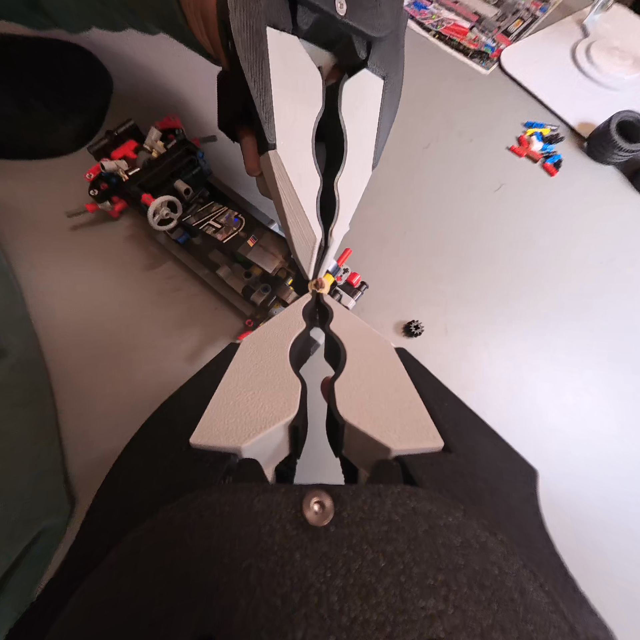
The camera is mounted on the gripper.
the grey table at <467, 277> ↔ the spot at <149, 385> distance: 10.1 in
distance to the printed booklet at <460, 27> minus distance to the lego model at <166, 187>: 5.3 in
the grey table at <467, 277> camera range: 8.8 in
